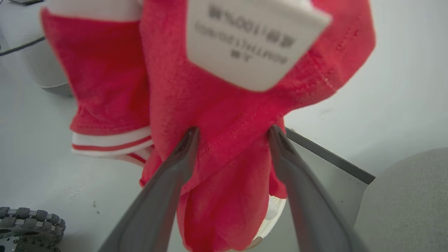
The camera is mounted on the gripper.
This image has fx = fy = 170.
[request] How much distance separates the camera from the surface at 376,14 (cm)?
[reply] 37.3cm
